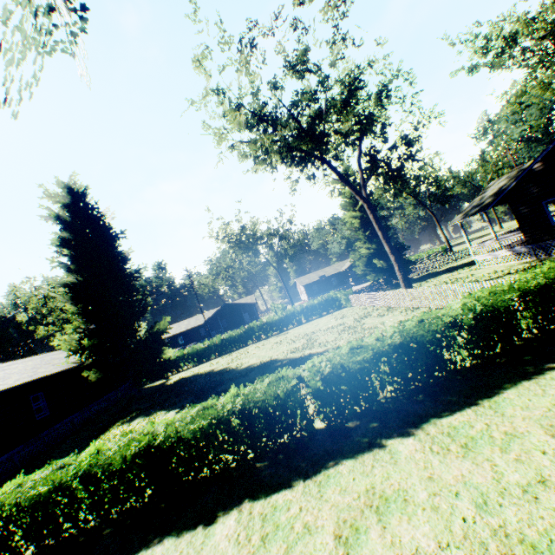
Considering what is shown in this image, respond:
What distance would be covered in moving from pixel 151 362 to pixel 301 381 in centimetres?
2249

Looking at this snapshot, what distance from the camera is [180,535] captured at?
18.7 feet

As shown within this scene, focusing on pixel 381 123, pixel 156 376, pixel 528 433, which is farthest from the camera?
pixel 381 123

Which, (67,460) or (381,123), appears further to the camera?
(381,123)

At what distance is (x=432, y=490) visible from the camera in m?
4.54

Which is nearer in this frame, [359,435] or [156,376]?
[359,435]

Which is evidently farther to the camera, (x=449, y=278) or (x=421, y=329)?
(x=449, y=278)

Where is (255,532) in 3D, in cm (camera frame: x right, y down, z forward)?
(-40, 464, 506)

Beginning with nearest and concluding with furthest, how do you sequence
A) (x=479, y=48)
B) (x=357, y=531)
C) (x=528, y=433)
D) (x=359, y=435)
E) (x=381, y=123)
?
(x=357, y=531)
(x=528, y=433)
(x=359, y=435)
(x=381, y=123)
(x=479, y=48)

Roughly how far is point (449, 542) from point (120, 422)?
62.2ft

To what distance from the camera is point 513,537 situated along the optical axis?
3.47m

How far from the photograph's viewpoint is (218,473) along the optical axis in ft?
22.9

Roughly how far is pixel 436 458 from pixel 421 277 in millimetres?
31859

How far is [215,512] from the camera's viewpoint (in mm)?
5969

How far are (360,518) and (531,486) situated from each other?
253 centimetres

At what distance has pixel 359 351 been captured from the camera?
7535 millimetres

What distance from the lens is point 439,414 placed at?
6.42 meters

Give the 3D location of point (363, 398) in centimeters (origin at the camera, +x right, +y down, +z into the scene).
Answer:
(226, 316, 725)

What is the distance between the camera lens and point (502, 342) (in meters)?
7.46

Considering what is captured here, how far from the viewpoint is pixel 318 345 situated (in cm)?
1780

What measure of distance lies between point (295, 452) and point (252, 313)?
182 ft

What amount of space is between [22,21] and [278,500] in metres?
12.4

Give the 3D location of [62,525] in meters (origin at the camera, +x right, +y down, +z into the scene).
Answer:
(-5.21, 5.99, 6.71)
